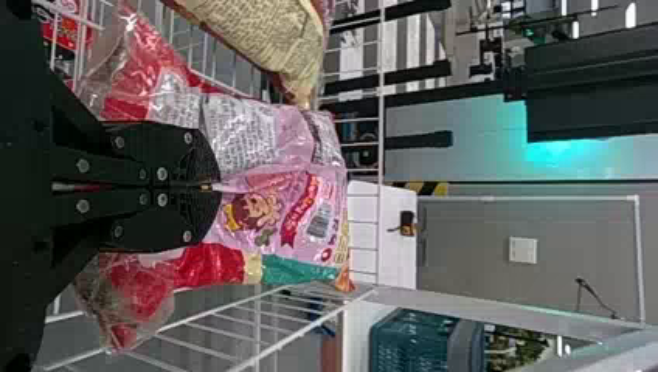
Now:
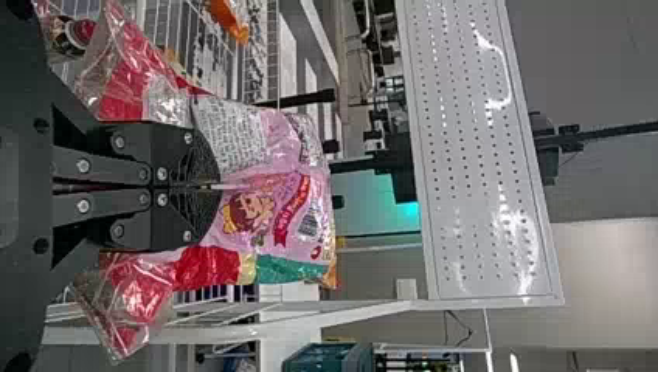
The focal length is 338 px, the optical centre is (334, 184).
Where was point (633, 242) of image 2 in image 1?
out of view
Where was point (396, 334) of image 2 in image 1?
[504, 299]
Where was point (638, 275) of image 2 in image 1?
out of view
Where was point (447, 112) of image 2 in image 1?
out of view
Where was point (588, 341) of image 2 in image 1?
out of view
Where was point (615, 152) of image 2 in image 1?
out of view
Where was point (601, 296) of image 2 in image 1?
out of view
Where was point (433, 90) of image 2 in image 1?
out of view
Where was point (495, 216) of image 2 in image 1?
out of view
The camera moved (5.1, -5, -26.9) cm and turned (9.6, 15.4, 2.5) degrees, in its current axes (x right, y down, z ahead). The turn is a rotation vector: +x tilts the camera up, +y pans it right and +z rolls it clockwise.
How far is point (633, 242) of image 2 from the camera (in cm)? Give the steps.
Same point in image 1: out of view, so can't triangulate
Estimated depth ≈ 183.7 cm
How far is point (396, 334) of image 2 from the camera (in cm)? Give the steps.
Same point in image 1: (504, 299)
Lens distortion: small
Corrected for the turn = (504, 299) rotated by (-9.6, -15.4, -2.5) degrees = (415, 346)
Disparity in x = 415 - 396 = 19 px
Pixels from centre = 415 - 334 = 81 px
Depth = (focal length · move right - pixels from centre · move ahead) / disparity = (338 · 5.1 - 81 · (-26.9)) / 19 = (1723.8 - (-2178.9)) / 19 = 3902.7 / 19 = 205.4 cm
